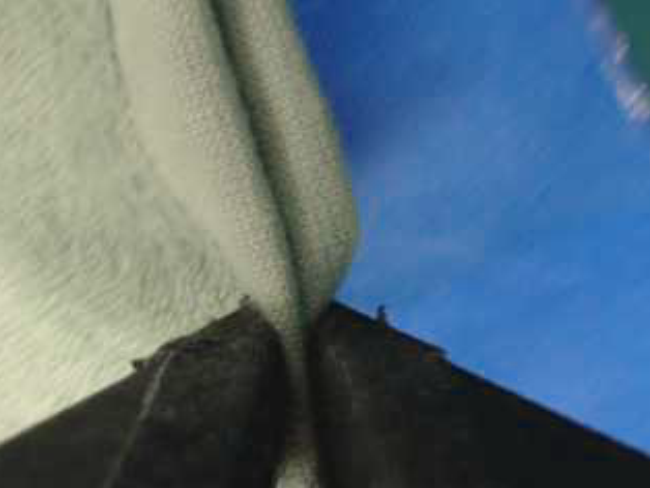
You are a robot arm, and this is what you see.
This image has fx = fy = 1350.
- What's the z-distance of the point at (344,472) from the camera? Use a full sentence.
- In camera coordinates, the point at (344,472) has a depth of 11.7 cm.
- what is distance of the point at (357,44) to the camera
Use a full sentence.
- Relative to the camera, the point at (357,44) sits at a depth of 24.5 cm.
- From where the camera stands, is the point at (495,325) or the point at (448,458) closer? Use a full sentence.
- Comparing the point at (495,325) with the point at (448,458), the nearer to the camera is the point at (448,458).
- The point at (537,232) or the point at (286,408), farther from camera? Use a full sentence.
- Between the point at (537,232) and the point at (286,408), the object deeper in the scene is the point at (537,232).
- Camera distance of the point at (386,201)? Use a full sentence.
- The distance between the lens and the point at (386,201) is 25.1 cm.
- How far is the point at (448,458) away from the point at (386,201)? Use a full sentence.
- A straight line from the point at (448,458) to the point at (386,201) would be 15.4 cm long.
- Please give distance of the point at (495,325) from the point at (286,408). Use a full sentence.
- As the crow flies, the point at (495,325) to the point at (286,408) is 12.0 cm.
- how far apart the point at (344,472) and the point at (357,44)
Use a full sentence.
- As the crow flies, the point at (344,472) to the point at (357,44) is 14.0 cm.
